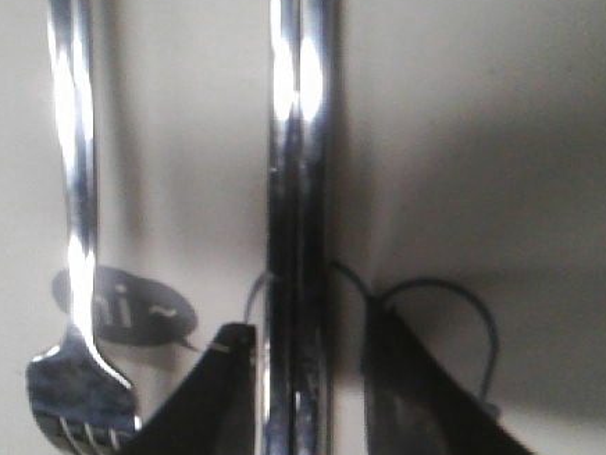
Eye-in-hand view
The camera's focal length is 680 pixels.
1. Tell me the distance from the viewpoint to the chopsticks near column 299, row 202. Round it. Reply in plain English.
The chopsticks near column 299, row 202 appears at a camera distance of 12 cm.
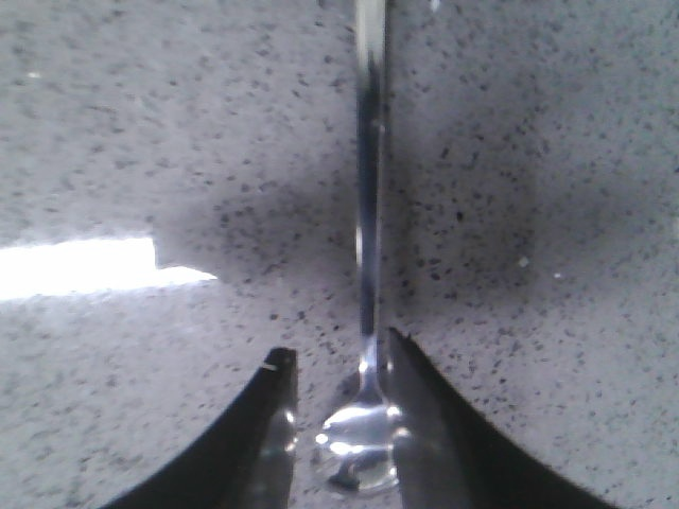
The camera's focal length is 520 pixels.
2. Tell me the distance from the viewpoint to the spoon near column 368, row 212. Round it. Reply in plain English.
The spoon near column 368, row 212 appears at a camera distance of 16 cm.
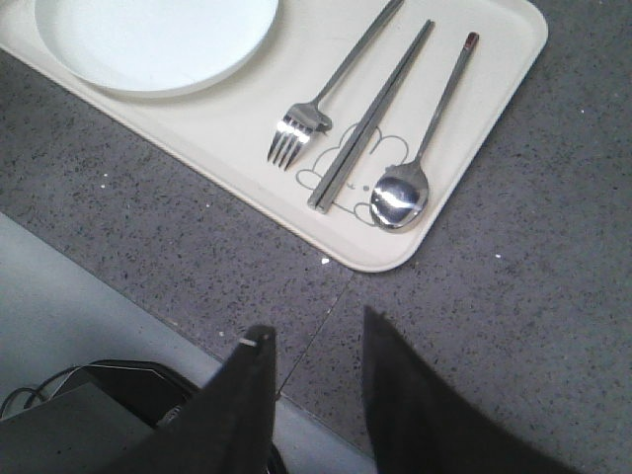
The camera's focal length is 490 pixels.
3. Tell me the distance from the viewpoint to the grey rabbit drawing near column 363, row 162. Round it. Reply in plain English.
The grey rabbit drawing near column 363, row 162 appears at a camera distance of 34 cm.
